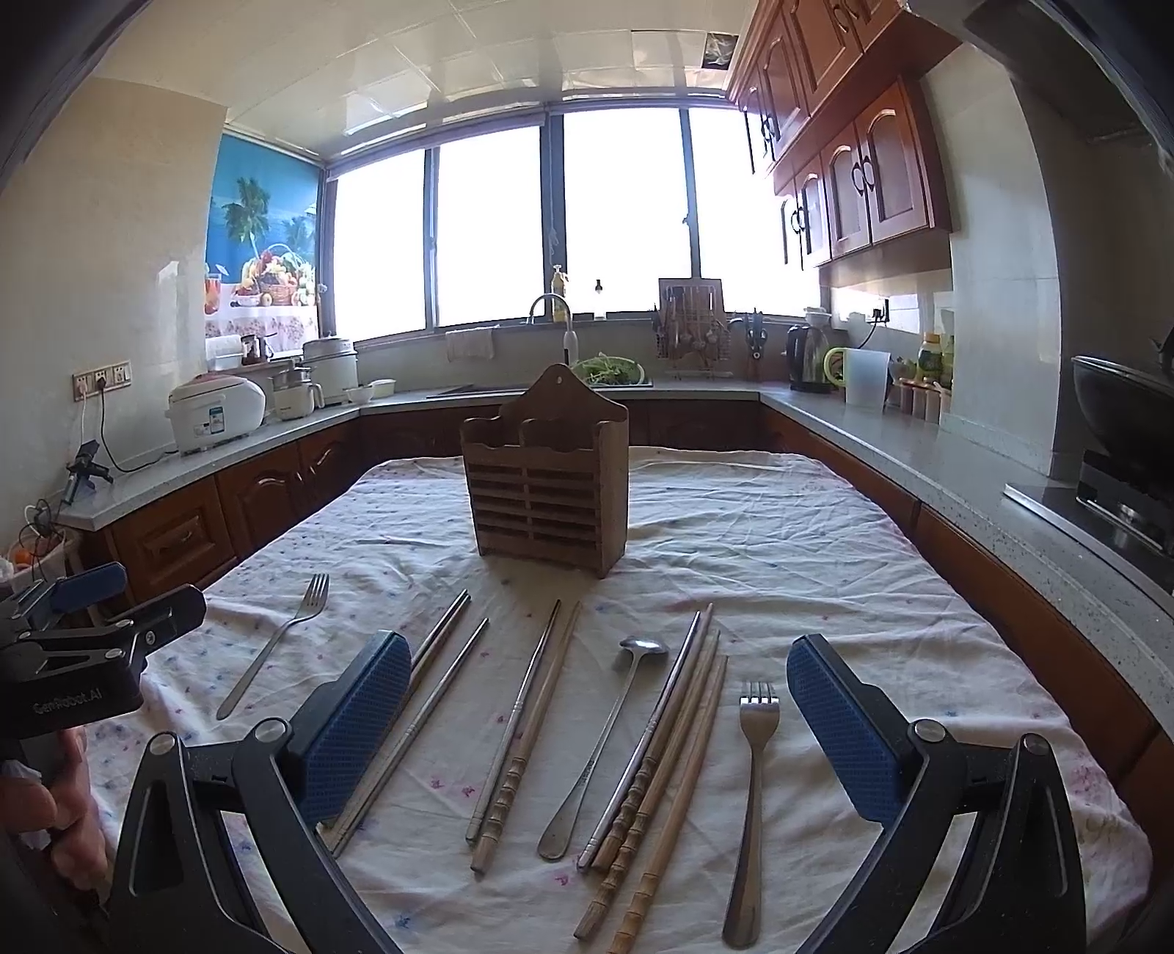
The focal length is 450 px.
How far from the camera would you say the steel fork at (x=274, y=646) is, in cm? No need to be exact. The depth is 29 cm.
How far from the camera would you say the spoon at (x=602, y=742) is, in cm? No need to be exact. The depth is 22 cm.
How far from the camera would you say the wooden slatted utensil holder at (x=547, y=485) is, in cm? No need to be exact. The depth is 39 cm.
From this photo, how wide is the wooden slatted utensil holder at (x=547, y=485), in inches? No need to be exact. I'd estimate 6 in.
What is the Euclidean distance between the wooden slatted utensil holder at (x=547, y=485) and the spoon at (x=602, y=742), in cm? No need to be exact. The distance is about 23 cm.
